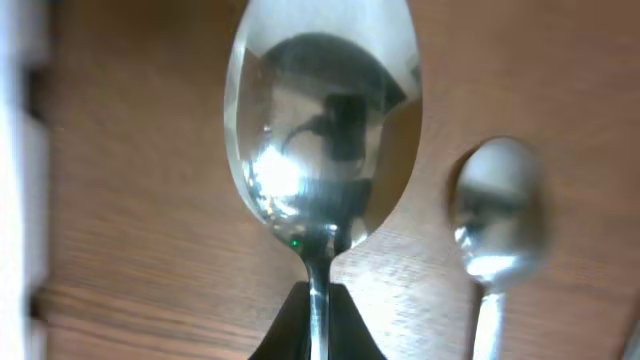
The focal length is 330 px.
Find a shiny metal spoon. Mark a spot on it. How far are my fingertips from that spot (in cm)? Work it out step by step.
Where the fingertips would meet: at (316, 297), depth ≈ 9.5 cm
Shiny metal spoon: at (496, 209), depth ≈ 15.4 cm
Forward = object depth - fingertip depth = 15.4 - 9.5 = 5.9 cm
Right of the fingertips ≈ 8.6 cm
Down from the fingertips ≈ -2.0 cm
Distance = sqrt(forward^2 + right^2 + down^2) = sqrt(5.9^2 + 8.6^2 + (-2.0)^2) = 10.6 cm
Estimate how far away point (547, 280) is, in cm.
16.7
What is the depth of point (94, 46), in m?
0.131
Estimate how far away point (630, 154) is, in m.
0.148
